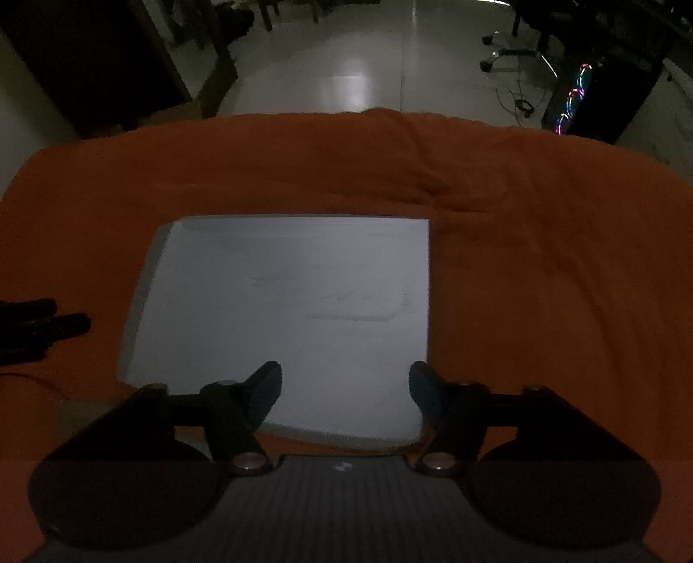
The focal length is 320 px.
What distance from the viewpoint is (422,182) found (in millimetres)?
387

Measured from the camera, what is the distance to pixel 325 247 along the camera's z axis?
0.35 meters

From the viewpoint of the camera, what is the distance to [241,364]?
1.022 feet

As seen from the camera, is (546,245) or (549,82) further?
(549,82)

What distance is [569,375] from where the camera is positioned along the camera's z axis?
29.5 cm

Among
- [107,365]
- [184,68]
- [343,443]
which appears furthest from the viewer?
[184,68]

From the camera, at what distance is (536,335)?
0.32 meters

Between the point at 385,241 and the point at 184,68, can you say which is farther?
the point at 184,68

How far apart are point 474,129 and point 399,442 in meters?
0.43

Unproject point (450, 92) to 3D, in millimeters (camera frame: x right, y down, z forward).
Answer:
(421, -848, 1107)

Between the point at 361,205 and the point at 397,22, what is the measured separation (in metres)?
1.89

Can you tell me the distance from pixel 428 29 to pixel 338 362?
1.99 metres

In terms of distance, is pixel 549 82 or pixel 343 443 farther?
pixel 549 82

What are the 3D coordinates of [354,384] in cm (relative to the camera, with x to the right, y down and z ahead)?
(0.4, 8.4, 29.4)

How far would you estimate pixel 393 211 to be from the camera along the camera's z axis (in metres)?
0.38

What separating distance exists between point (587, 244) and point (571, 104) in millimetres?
844

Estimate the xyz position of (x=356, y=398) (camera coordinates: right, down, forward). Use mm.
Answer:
(6, 96, 289)

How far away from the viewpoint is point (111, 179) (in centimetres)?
45.7

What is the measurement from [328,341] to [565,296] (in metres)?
0.29

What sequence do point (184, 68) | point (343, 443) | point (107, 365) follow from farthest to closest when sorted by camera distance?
point (184, 68), point (107, 365), point (343, 443)

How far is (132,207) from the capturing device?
1.401 ft

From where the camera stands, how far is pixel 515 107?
1.05m

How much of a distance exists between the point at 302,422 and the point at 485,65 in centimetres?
160.9
